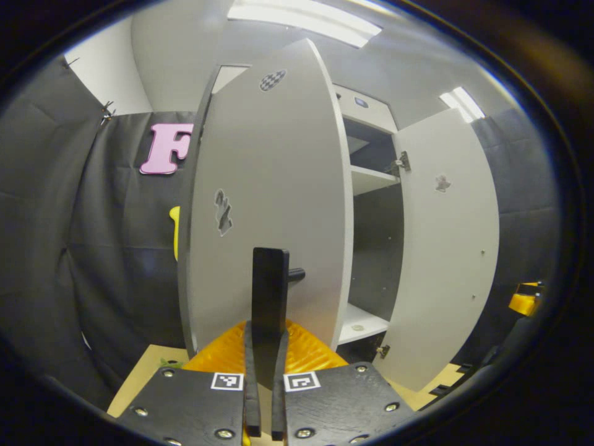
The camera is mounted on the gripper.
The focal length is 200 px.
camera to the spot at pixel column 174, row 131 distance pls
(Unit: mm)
approximately 226 mm

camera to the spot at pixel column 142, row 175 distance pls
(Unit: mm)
approximately 207 mm

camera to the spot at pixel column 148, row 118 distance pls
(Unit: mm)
approximately 210 mm

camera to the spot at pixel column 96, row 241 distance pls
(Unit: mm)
approximately 173 mm

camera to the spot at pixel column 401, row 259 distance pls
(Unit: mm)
approximately 177 mm

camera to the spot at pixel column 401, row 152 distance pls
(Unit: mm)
approximately 172 mm

